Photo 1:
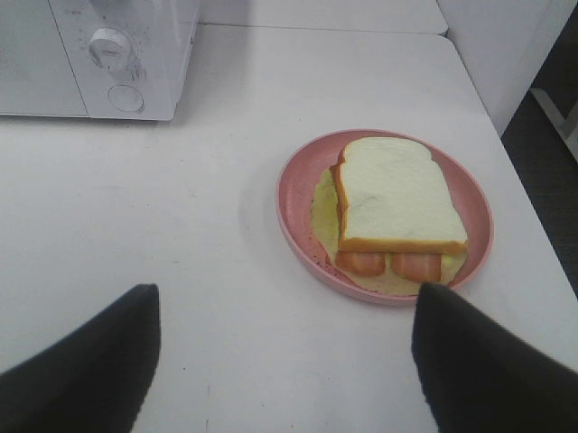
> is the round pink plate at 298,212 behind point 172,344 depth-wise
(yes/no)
Yes.
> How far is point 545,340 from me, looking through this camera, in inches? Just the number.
15.1
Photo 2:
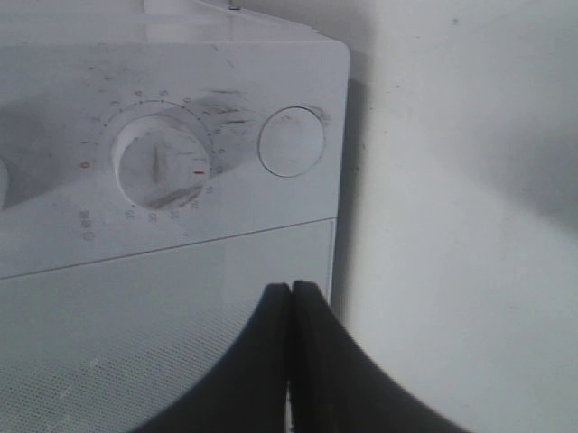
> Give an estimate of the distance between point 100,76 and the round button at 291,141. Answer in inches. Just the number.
3.4
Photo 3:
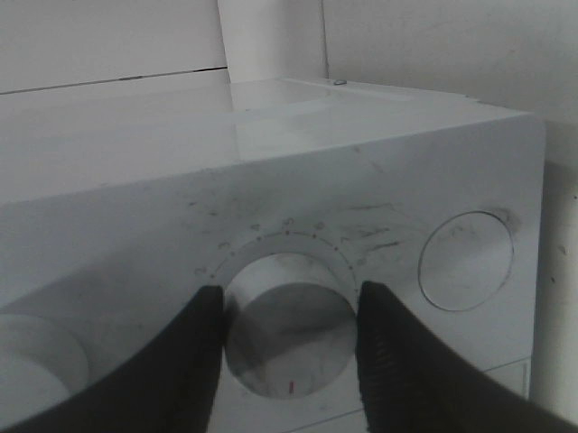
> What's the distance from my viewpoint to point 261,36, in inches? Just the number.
23.0
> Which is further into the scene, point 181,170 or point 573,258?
point 573,258
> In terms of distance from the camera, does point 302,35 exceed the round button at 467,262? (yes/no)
Yes.
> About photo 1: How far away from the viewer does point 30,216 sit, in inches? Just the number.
17.2
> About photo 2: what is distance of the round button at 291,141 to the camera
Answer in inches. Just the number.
8.5
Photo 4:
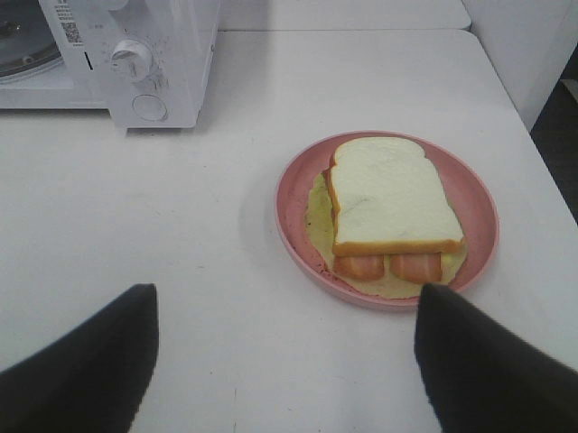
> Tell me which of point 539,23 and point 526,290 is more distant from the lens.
point 539,23
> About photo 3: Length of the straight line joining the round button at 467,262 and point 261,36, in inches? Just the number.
19.7
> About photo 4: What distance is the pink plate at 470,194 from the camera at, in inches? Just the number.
17.9
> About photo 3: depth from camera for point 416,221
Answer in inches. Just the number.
5.5
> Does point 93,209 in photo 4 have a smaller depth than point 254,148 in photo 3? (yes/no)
No.
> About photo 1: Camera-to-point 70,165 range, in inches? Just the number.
18.9
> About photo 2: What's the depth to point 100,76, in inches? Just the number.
6.8
